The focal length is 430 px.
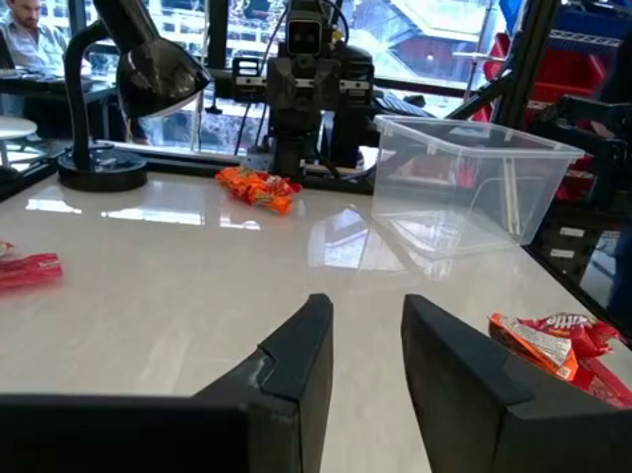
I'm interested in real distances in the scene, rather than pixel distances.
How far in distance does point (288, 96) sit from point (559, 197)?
0.588 metres

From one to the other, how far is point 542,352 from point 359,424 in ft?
0.568

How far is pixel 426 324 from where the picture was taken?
0.278 ft

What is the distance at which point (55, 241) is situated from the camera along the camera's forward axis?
471 mm

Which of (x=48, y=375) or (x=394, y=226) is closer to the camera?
(x=48, y=375)

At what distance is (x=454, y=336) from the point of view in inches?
3.11

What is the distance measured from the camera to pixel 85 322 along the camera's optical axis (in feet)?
1.165

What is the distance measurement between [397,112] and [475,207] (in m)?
0.610

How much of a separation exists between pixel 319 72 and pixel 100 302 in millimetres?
362

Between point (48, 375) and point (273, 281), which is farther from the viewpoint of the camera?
point (273, 281)

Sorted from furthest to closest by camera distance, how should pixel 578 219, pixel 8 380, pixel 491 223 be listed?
pixel 578 219, pixel 491 223, pixel 8 380

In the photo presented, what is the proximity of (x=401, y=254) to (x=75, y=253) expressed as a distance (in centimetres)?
37.9

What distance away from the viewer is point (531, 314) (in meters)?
0.462

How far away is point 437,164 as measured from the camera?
53.1 cm

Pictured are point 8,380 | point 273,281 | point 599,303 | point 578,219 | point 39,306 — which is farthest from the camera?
point 578,219

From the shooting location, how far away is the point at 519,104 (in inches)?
27.64

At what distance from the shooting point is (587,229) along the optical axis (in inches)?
32.29

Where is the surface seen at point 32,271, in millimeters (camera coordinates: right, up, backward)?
(-265, -33, -399)

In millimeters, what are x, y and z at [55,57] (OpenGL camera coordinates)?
(-1822, 1250, -2989)

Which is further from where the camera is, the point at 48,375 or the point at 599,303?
the point at 599,303

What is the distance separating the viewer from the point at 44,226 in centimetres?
50.1

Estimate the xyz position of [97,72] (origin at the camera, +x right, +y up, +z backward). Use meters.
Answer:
(-1.223, 0.921, -2.402)

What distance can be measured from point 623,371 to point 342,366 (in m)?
0.265
